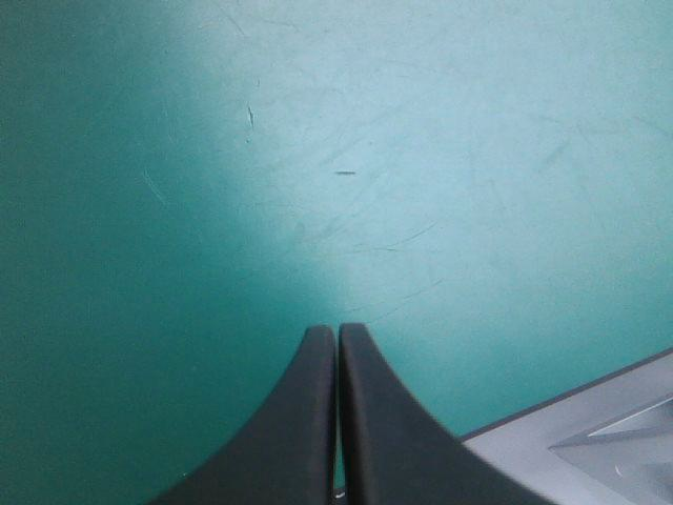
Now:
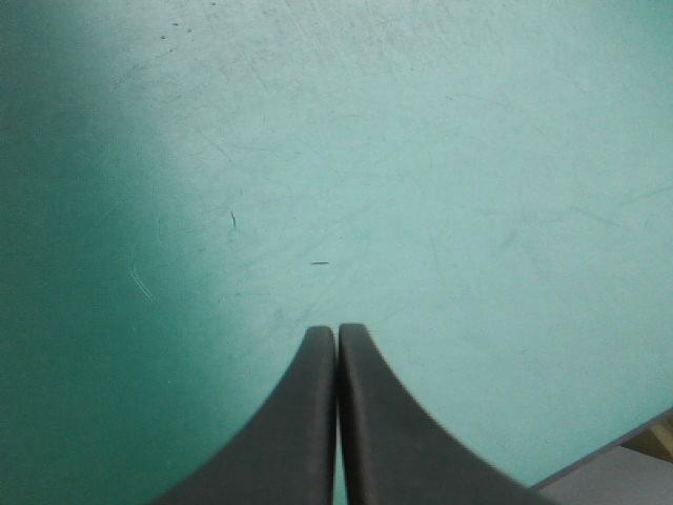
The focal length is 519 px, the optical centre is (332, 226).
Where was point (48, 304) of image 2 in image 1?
[58, 205]
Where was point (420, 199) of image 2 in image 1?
[463, 98]
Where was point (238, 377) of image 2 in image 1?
[258, 290]
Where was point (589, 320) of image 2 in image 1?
[624, 247]
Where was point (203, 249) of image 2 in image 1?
[218, 151]
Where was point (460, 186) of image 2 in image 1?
[512, 84]
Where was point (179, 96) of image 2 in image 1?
out of view
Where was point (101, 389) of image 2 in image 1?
[122, 296]
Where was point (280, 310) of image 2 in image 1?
[301, 224]
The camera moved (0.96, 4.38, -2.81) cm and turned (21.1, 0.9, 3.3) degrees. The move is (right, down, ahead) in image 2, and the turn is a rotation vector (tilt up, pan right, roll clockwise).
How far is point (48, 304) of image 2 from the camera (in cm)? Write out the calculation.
In image 1: (58, 205)
Lens distortion: small
Corrected for the turn = (58, 205) rotated by (-21.1, -0.9, -3.3) degrees = (35, 421)
Parallax in y = 421 - 304 = 117 px
Pixels from centre = 421 - 226 = 195 px
Depth = (focal length * move down - pixels from centre * move ahead) / parallax = (519 * 4.38 - 195 * (-2.81)) / 117 = (2273.22 - (-547.95)) / 117 = 2821.17 / 117 = 24.1 cm
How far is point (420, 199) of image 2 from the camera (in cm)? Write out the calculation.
In image 1: (463, 98)
Lens distortion: small
Corrected for the turn = (463, 98) rotated by (-21.1, -0.9, -3.3) degrees = (449, 285)
Parallax in y = 285 - 199 = 86 px
Pixels from centre = 285 - 226 = 59 px
Depth = (focal length * move down - pixels from centre * move ahead) / parallax = (519 * 4.38 - 59 * (-2.81)) / 86 = (2273.22 - (-165.79)) / 86 = 2439.01 / 86 = 28.4 cm
